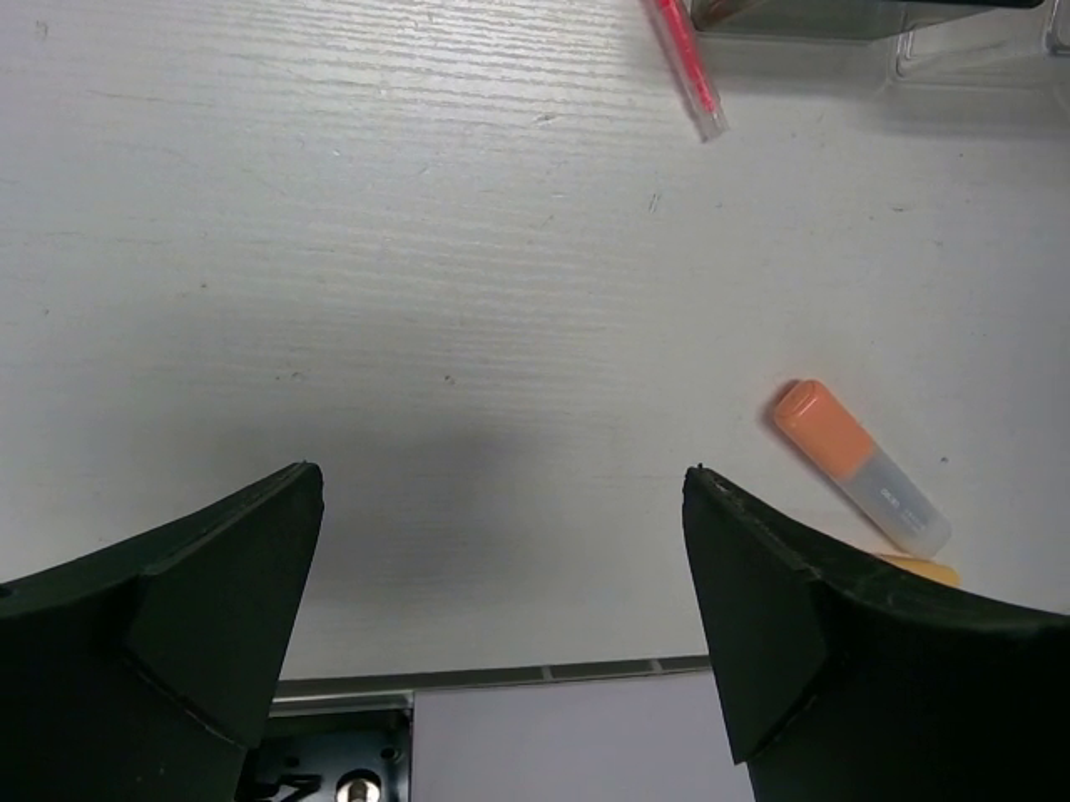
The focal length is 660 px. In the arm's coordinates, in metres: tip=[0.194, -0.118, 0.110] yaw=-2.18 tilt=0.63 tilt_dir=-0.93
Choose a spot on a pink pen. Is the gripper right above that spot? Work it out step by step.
Pink pen: pixel (708, 117)
Going straight down, the gripper lands at: (449, 374)
Offset right in the image ≈ 0.095 m
Offset up in the image ≈ 0.089 m
Image right, in the arm's axes = (cos(yaw), sin(yaw)) = (cos(-2.18), sin(-2.18)) = (-0.572, -0.820)
Image up, in the arm's axes = (-sin(yaw), cos(yaw)) = (0.820, -0.572)
Move = offset right · image right + offset up · image up = 0.095 · (-0.572, -0.820) + 0.089 · (0.820, -0.572) = (0.019, -0.129) m
Goal = tip + move = (0.194, -0.118) + (0.019, -0.129) = (0.213, -0.247) m
Distance to move = √(0.019² + (-0.129)²) = 0.130 m
Lined up (within 0.02 m)? 0.130 ≥ 0.02, so no
